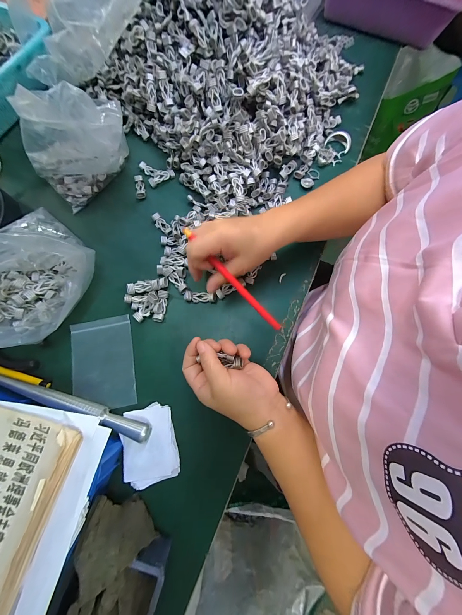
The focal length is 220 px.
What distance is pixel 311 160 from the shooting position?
38.7 centimetres

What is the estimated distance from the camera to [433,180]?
18.0 centimetres

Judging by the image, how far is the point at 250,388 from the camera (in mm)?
228

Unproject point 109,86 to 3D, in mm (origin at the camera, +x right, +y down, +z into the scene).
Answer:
(-214, -391, 394)

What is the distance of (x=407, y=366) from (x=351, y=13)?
28.46 inches

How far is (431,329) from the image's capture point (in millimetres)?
144

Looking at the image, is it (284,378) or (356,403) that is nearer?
(356,403)

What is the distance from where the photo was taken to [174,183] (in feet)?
1.287

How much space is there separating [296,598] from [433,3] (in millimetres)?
1079

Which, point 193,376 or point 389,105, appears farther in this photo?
point 389,105

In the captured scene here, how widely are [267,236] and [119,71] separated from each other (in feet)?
1.369

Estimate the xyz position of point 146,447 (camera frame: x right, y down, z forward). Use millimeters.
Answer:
(-100, 169, 275)

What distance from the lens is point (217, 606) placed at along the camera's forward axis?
1.426 ft

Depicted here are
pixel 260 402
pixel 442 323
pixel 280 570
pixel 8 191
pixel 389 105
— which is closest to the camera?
pixel 442 323

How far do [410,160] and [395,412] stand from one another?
0.247 m

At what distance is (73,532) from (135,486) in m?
0.086

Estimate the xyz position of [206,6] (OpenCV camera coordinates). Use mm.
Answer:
(-34, -428, 311)

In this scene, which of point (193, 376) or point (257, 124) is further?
point (257, 124)

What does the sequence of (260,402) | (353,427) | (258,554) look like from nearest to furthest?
(353,427) → (260,402) → (258,554)

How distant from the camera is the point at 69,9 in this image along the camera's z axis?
1.018 feet

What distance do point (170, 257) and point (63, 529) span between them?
305 mm

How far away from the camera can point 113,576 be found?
204 millimetres

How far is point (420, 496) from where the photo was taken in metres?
0.117
